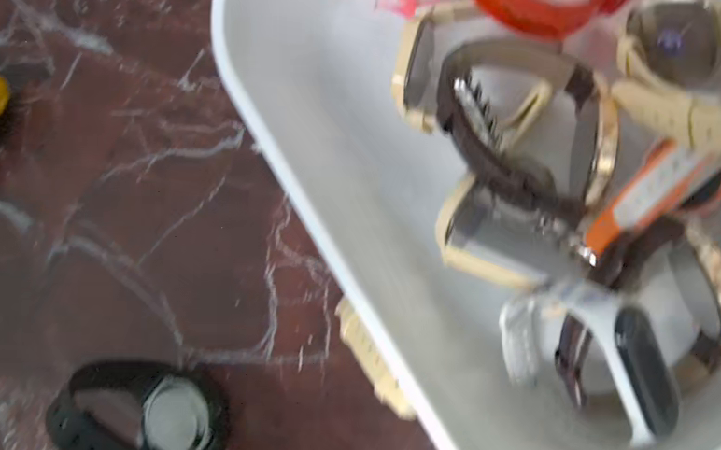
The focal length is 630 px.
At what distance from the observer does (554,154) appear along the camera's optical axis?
0.837 feet

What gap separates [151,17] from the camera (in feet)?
1.210

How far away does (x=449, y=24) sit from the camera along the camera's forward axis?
258mm

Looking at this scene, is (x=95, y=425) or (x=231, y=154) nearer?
(x=95, y=425)

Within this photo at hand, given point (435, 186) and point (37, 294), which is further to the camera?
point (37, 294)

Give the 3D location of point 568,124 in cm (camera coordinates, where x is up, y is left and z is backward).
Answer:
(3.8, -8.7, -25.5)

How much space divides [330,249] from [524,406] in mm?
95

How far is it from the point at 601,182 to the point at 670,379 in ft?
0.219

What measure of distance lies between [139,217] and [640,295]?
0.859 ft

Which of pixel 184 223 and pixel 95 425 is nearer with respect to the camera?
pixel 95 425

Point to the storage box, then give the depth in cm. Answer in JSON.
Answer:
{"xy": [321, 155], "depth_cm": 26.1}

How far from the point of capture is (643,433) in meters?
0.192

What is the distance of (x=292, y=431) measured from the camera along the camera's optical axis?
299 mm

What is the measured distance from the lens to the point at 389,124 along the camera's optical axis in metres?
0.292

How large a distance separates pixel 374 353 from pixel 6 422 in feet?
0.843

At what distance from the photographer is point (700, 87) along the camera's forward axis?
0.209 metres

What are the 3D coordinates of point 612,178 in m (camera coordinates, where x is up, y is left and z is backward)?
(0.016, -0.095, -0.228)

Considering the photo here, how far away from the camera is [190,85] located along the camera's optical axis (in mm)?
351
